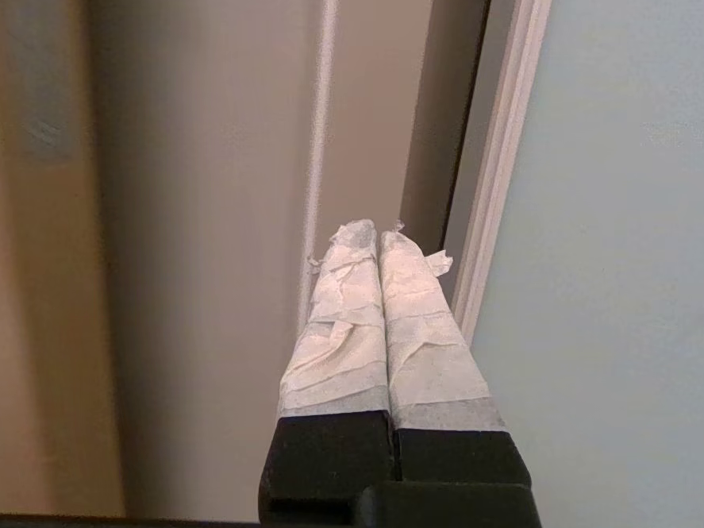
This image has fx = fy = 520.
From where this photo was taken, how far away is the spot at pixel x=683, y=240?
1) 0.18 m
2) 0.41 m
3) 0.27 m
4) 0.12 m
2) 0.41 m
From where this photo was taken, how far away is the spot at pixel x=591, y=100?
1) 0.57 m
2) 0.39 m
2) 0.39 m
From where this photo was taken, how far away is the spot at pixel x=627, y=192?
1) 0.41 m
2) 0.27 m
1) 0.41 m
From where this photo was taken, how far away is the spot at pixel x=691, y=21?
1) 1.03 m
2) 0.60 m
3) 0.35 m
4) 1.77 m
3) 0.35 m
